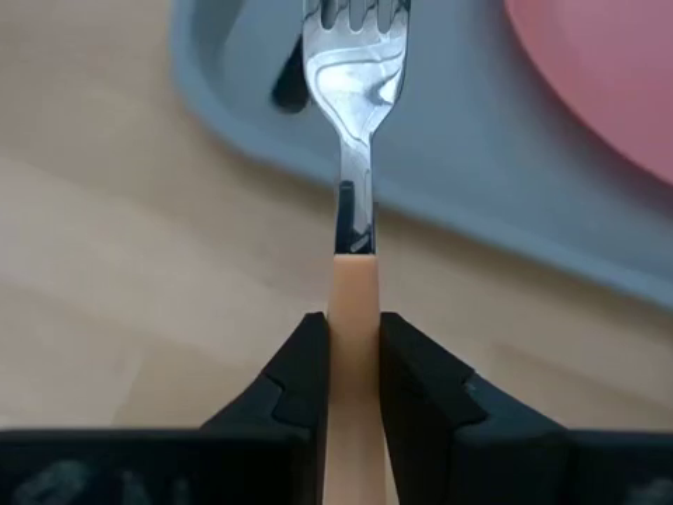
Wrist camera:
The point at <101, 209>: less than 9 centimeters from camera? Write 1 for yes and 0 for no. 0
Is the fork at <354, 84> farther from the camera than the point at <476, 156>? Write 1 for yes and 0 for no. 0
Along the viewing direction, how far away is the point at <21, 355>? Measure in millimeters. 171
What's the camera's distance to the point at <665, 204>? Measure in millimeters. 217
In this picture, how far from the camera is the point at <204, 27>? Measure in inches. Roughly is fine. 8
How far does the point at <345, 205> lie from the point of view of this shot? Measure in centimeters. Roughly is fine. 11
